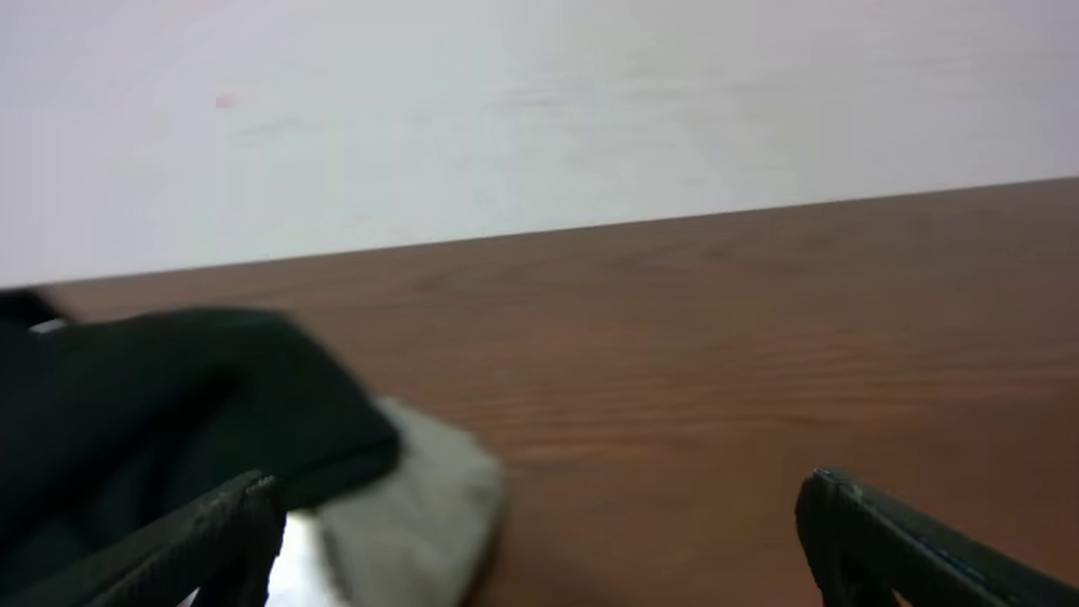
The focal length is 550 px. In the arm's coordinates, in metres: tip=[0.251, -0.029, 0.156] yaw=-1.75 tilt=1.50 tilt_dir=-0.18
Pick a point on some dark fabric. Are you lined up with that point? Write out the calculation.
Dark fabric: pixel (159, 403)
Spot straight below the gripper: below the picture
Gap right in the picture ≈ -0.133 m
Gap up in the picture ≈ 0.080 m
Picture right, in the arm's axes = (cos(yaw), sin(yaw)) = (cos(-1.75), sin(-1.75)) = (-0.178, -0.984)
Picture up, in the arm's axes = (-sin(yaw), cos(yaw)) = (0.984, -0.178)
Move = gap right × picture right + gap up × picture up = -0.133 × (-0.178, -0.984) + 0.080 × (0.984, -0.178) = (0.102, 0.117) m
New position = tip + move = (0.251, -0.029) + (0.102, 0.117) = (0.353, 0.088) m
Length of the move = √(0.102² + 0.117²) = 0.155 m
Lined up (within 0.02 m)? 0.155 ≥ 0.02, so no
